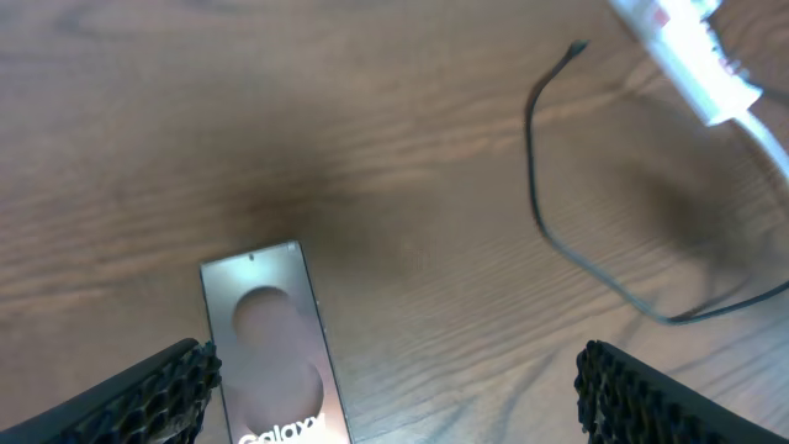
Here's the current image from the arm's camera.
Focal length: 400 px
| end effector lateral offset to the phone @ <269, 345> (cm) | left: 9 |
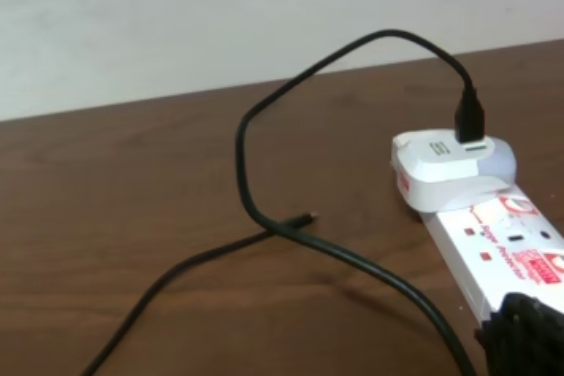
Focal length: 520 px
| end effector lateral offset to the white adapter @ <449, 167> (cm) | right: 14 |
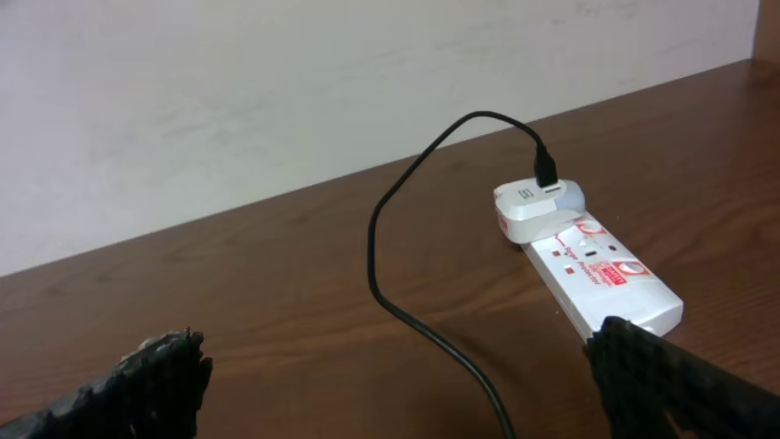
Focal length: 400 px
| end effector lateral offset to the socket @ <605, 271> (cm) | right: 15 |
